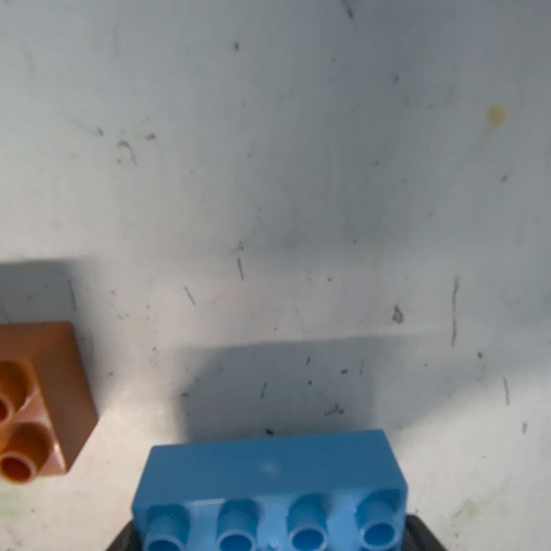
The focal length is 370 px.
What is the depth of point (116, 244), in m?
0.09
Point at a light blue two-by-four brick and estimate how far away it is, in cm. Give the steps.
Pixel: (272, 514)
Endpoints: (139, 531), (405, 511)
Apparent size = √((405 − 139)² + (531 − 511)²) = 267 px
Physical size ≈ 6.1 cm
Distance = focal length × physical size / apparent size = 370 × 6.1 / 267 = 8.5 cm
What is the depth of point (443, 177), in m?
0.09
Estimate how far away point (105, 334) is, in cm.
9.9
